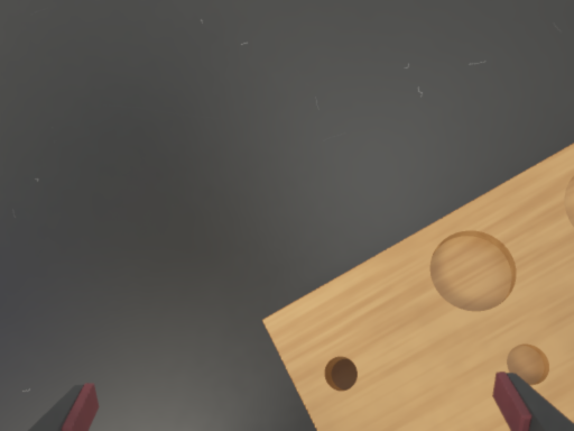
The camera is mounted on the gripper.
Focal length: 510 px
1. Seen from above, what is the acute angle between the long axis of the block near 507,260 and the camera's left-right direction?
28 deg.
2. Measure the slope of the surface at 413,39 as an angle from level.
0 deg.
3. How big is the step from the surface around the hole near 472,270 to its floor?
10 millimeters.
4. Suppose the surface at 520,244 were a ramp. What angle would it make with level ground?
0 deg.
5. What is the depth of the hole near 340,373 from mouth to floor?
31 millimeters.
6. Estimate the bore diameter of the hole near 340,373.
16 millimeters.
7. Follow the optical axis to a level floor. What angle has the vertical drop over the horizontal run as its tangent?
69 deg.
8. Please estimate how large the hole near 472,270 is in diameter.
39 millimeters.
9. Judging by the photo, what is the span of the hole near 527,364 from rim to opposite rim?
18 millimeters.
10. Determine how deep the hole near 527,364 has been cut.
8 millimeters.
